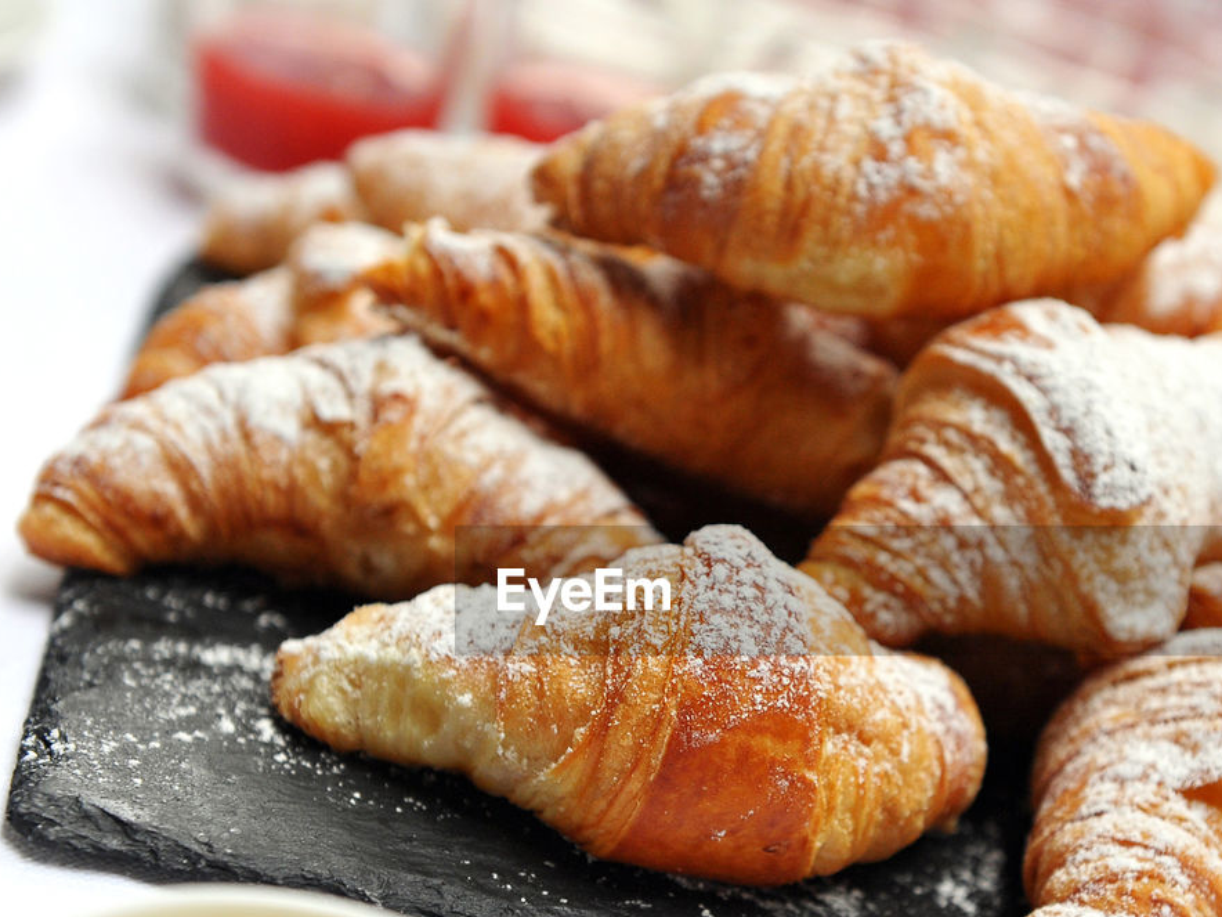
Measure the croissant located at (661, 717) for me, longest side.
Options: 0.06 meters | 0.21 meters | 0.11 meters
0.11 meters

Ignore everything else; how wide is the croissant located at (661, 717)?
Options: 0.24 meters | 0.03 meters | 0.05 meters | 0.11 meters
0.05 meters

